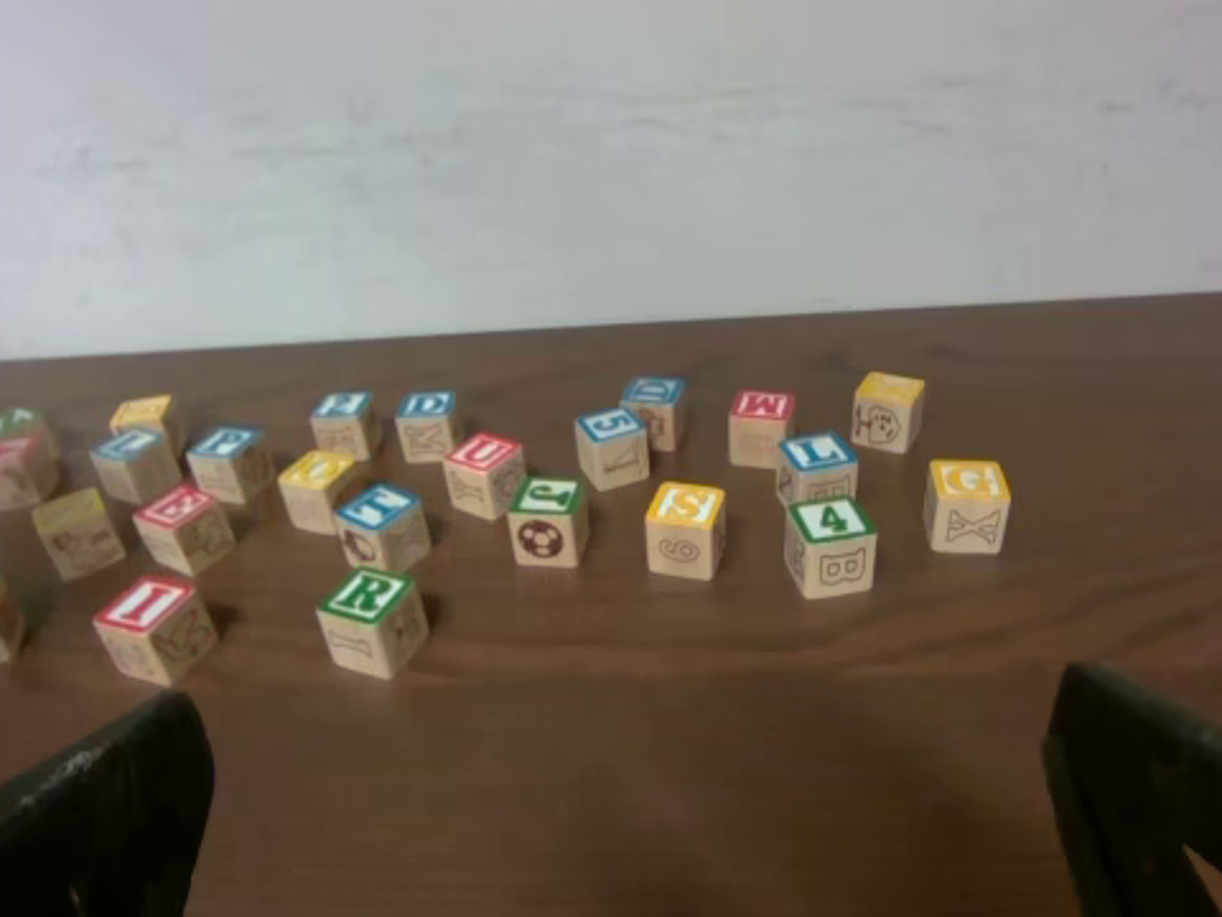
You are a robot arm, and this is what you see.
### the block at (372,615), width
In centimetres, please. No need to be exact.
Looks like 4 centimetres.

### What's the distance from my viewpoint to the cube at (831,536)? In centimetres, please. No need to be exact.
It's roughly 34 centimetres from the lens.

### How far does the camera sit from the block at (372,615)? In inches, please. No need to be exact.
13 inches.

